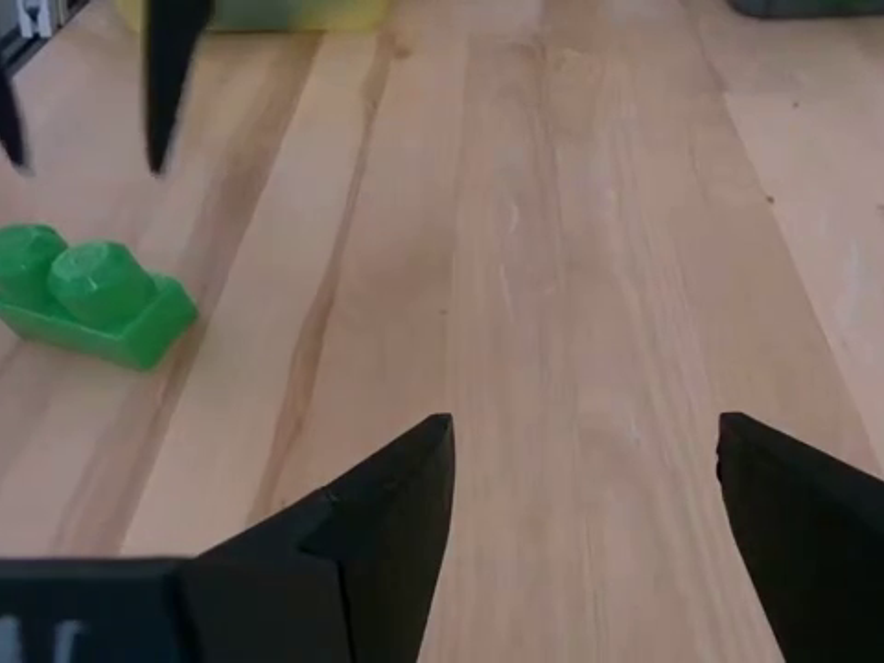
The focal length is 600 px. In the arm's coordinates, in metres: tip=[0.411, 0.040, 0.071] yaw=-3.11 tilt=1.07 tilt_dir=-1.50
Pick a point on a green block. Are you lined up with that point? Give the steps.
Green block: pixel (78, 301)
Spot straight below the gripper: (581, 576)
Error right in the image ≈ -0.161 m
Error up in the image ≈ 0.078 m
Image right, in the arm's axes = (cos(yaw), sin(yaw)) = (cos(-3.11), sin(-3.11)) = (-1.000, -0.032)
Image up, in the arm's axes = (-sin(yaw), cos(yaw)) = (0.032, -1.000)
Move = error right * image right + error up * image up = -0.161 * (-1.000, -0.032) + 0.078 * (0.032, -1.000) = (0.163, -0.073) m
Target = tip + move = (0.411, 0.040) + (0.163, -0.073) = (0.574, -0.033) m
Distance to move = sqrt(0.163^2 + (-0.073)^2) = 0.179 m
Lined up (within 0.02 m)? 0.179 >= 0.02, so no
